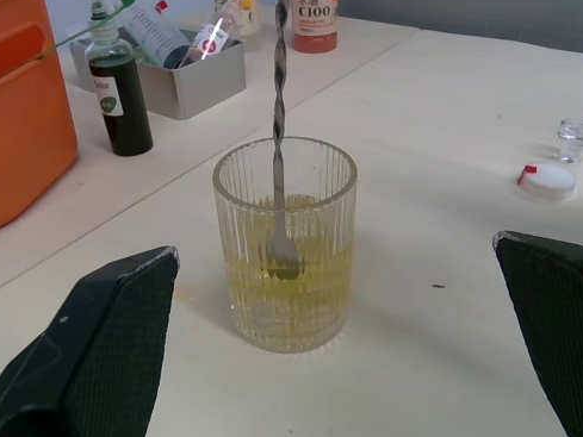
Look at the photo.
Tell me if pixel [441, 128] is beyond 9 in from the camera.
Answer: yes
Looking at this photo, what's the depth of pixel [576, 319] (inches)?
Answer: 2.9 in from the camera.
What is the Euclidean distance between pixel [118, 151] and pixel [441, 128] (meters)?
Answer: They're about 0.304 m apart.
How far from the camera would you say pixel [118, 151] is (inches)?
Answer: Estimated at 16.7 in.
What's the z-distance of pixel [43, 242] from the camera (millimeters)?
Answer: It's 335 mm away.
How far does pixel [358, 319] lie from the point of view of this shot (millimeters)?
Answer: Roughly 267 mm.
